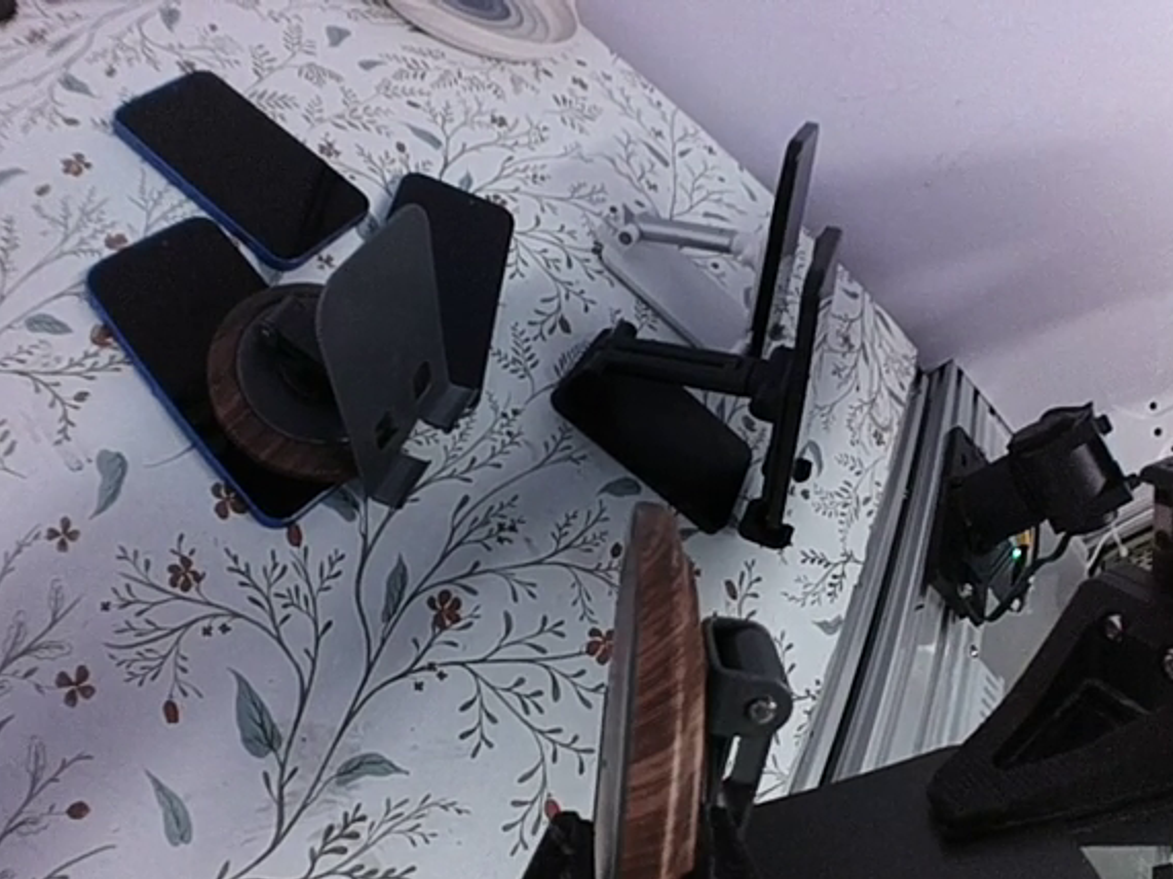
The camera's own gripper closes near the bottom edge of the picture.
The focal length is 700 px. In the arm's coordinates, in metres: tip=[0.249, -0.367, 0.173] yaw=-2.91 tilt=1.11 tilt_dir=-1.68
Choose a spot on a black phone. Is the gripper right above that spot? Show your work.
Black phone: at (247, 173)
Spot straight below the gripper: (639, 837)
Offset right in the image ≈ -0.130 m
Offset up in the image ≈ 0.276 m
Image right, in the arm's axes = (cos(yaw), sin(yaw)) = (cos(-2.91), sin(-2.91)) = (-0.973, -0.230)
Image up, in the arm's axes = (-sin(yaw), cos(yaw)) = (0.230, -0.973)
Move = offset right · image right + offset up · image up = -0.130 · (-0.973, -0.230) + 0.276 · (0.230, -0.973) = (0.190, -0.239) m
New position = tip + move = (0.249, -0.367) + (0.190, -0.239) = (0.439, -0.606) m
Length of the move = √(0.190² + (-0.239)²) = 0.305 m
Lined up (within 0.02 m)? 0.305 ≥ 0.02, so no
